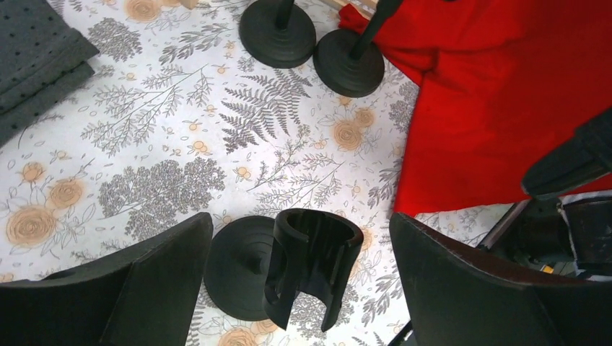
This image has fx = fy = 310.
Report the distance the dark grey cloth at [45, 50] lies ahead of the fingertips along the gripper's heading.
About 23 centimeters along the axis.
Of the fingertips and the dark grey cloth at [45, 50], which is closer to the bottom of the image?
The fingertips are nearer the bottom of the image than the dark grey cloth at [45, 50].
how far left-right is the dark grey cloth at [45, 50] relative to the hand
My estimate is 27 centimeters left.
